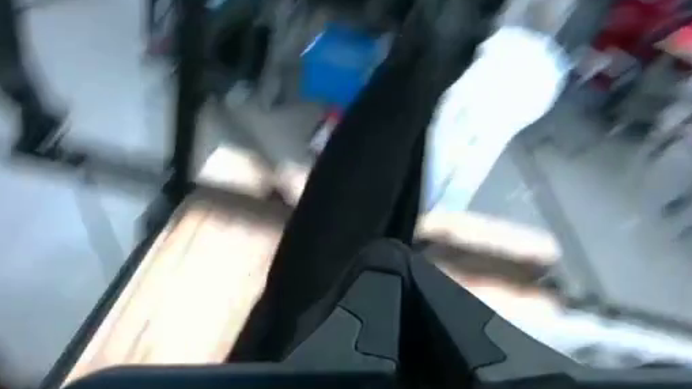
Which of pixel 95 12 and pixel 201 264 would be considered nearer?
pixel 201 264

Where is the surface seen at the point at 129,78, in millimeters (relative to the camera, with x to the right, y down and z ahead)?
(-1230, -662, 2541)

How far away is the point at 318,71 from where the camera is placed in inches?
84.85

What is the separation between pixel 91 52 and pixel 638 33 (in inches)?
168.75

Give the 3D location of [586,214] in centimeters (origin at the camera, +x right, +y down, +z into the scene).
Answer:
(155.4, 12.7, 278.0)

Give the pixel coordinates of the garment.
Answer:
[366,181]

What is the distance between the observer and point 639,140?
164.11 inches

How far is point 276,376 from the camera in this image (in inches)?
1.37

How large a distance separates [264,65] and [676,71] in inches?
133.74

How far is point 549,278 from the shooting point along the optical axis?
0.863m

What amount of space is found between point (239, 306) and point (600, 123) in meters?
4.534

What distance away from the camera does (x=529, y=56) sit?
167.8cm

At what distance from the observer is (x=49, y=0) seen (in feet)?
10.133

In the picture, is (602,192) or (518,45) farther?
(602,192)

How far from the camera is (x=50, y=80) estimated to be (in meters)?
2.327

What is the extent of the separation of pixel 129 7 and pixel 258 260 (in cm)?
342.5

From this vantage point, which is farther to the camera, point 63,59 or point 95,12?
point 95,12

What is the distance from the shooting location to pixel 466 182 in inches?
83.35
